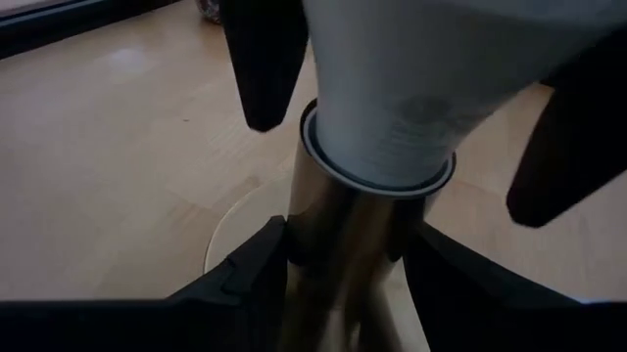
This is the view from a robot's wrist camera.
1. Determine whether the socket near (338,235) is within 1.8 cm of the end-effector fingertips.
nope
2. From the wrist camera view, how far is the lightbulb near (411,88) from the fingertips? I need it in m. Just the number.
0.069
